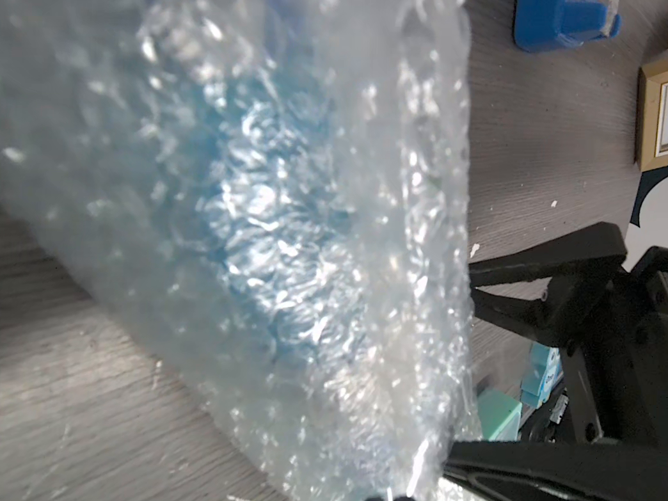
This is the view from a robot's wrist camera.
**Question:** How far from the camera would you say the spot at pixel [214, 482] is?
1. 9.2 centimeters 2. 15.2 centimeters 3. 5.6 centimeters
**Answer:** 2. 15.2 centimeters

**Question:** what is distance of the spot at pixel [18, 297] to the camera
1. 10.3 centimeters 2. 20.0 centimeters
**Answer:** 1. 10.3 centimeters

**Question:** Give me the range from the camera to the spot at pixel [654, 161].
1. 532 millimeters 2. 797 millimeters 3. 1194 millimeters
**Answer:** 1. 532 millimeters

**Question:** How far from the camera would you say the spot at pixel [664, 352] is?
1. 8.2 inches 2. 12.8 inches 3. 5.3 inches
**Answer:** 3. 5.3 inches

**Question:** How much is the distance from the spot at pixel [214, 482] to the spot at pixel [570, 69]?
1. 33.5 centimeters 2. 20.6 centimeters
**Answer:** 1. 33.5 centimeters

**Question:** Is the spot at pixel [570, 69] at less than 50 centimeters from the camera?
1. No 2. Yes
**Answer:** 2. Yes

